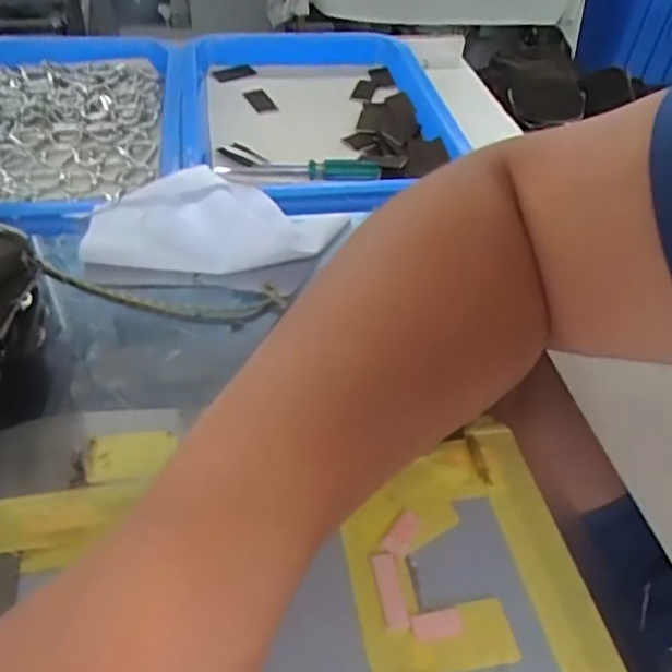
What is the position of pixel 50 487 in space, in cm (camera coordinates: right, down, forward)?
(-12.6, 6.7, 26.9)

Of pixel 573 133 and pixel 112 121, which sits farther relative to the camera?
pixel 112 121

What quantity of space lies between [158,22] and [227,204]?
2198mm

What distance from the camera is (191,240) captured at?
0.384 m

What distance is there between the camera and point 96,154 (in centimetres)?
48.5

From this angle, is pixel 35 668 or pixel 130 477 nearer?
pixel 35 668

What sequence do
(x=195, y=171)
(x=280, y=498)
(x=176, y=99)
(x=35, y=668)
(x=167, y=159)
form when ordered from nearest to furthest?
1. (x=35, y=668)
2. (x=280, y=498)
3. (x=195, y=171)
4. (x=167, y=159)
5. (x=176, y=99)

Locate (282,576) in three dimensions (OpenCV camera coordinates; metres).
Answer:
(-0.015, 0.065, 0.166)

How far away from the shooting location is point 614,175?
0.266 m

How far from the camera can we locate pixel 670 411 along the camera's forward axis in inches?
13.79

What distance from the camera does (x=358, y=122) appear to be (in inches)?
21.41

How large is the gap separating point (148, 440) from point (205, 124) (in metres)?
0.313

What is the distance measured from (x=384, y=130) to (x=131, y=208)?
241 mm

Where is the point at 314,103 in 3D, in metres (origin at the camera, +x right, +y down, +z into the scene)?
(-0.020, -0.218, 0.571)

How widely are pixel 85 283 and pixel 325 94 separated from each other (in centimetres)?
32.1

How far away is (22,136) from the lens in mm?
492

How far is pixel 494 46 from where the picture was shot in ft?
6.953

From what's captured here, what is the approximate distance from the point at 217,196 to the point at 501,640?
29.2 centimetres

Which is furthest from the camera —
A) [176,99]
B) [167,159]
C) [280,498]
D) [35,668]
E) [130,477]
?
[176,99]

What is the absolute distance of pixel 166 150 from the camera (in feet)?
1.591

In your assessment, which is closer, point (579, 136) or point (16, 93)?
point (579, 136)

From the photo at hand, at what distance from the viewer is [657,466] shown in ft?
1.059

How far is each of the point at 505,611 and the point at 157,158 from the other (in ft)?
1.319
